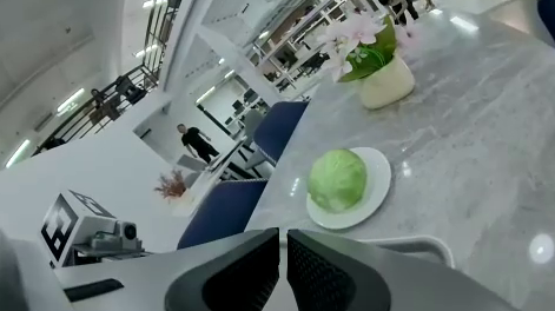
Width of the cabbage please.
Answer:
About 8.4cm.
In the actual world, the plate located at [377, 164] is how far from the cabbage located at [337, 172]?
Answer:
About 8.0cm.
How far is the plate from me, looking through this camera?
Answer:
About 26.2cm.
